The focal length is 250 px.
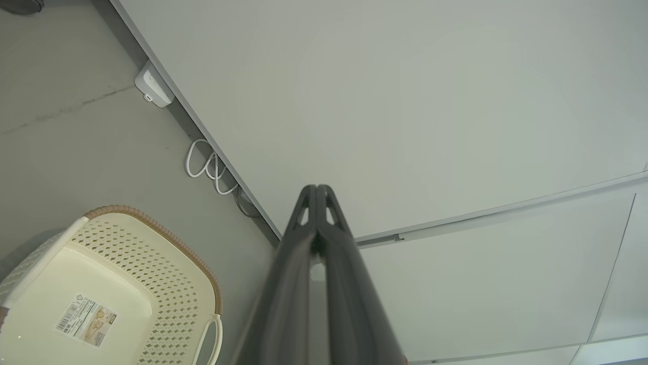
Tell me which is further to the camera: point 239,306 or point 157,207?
point 239,306

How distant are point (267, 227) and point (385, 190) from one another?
0.51 meters

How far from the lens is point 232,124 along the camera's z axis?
0.68 metres

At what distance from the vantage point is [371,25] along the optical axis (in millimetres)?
528

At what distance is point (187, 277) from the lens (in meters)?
0.47

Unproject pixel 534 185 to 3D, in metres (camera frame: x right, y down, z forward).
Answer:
(0.648, 0.034, 0.735)

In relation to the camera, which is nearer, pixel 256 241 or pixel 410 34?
pixel 410 34

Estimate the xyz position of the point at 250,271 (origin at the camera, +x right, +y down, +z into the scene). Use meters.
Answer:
(-0.240, 0.325, 0.828)

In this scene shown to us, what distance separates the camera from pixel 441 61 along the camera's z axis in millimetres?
558

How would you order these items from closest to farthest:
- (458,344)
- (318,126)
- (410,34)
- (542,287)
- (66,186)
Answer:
(66,186), (410,34), (318,126), (542,287), (458,344)

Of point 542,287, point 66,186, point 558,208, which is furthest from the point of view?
point 542,287

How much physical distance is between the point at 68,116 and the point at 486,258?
4.203 feet

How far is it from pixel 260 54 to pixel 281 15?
0.10 metres

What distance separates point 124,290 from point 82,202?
178mm

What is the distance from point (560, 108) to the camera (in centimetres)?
59.9

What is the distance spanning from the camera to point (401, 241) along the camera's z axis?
91.1 cm

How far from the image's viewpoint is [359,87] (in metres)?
0.60

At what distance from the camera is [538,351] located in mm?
1286

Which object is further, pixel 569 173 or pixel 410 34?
pixel 569 173

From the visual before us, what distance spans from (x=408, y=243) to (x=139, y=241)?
2.676 feet

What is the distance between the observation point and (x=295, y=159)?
2.413 ft

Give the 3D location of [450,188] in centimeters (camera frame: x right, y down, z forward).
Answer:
(39.9, 4.4, 76.3)

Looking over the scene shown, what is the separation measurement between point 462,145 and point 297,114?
0.46 m
